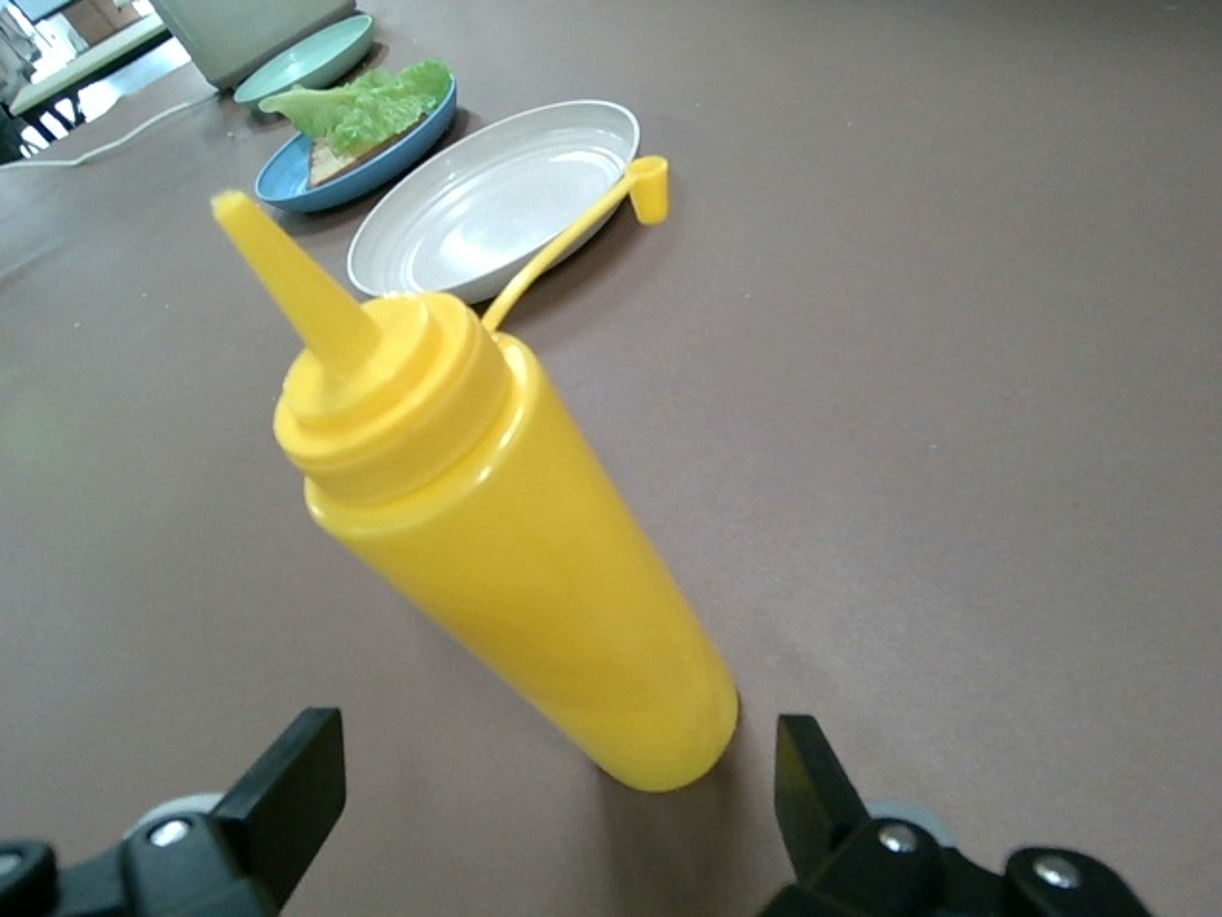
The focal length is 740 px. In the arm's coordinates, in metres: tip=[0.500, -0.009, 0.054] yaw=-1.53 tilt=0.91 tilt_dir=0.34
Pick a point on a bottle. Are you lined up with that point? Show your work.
Bottle: pixel (443, 457)
Spot straight below the gripper: (567, 730)
Error right in the image ≈ 0.016 m, ignoring height (the point only appears left of the landing spot because of the viewpoint)
Error up in the image ≈ 0.007 m
Image right, in the arm's axes = (cos(yaw), sin(yaw)) = (cos(-1.53), sin(-1.53)) = (0.041, -0.999)
Image up, in the arm's axes = (-sin(yaw), cos(yaw)) = (0.999, 0.041)
Move = error right × image right + error up × image up = 0.016 × (0.041, -0.999) + 0.007 × (0.999, 0.041) = (0.008, -0.016) m
New position = tip + move = (0.500, -0.009) + (0.008, -0.016) = (0.508, -0.025) m
Length of the move = √(0.008² + (-0.016)²) = 0.018 m
Lined up (within 0.02 m)? 0.018 < 0.02, so yes
